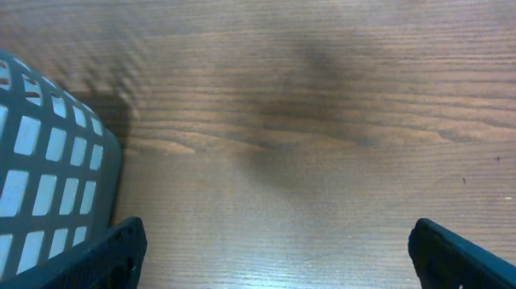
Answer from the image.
What lateral correction lines the TCP up with the basket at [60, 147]? Reply in plain English. It's 5.9 inches to the left.
Going 1.8 inches along the direction the fingers point: short of the basket still? Yes.
